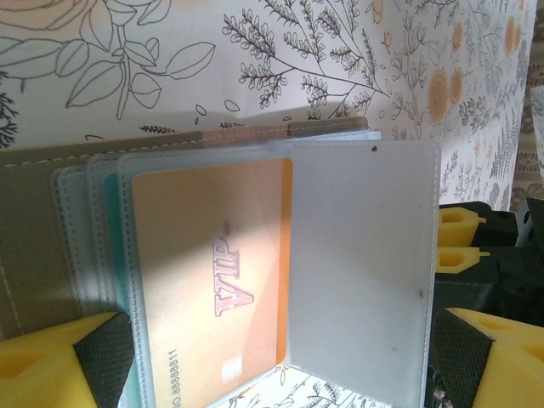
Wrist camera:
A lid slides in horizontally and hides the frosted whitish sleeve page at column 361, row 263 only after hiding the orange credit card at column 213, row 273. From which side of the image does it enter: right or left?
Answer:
left
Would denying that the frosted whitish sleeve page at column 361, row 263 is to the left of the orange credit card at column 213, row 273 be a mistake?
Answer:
no
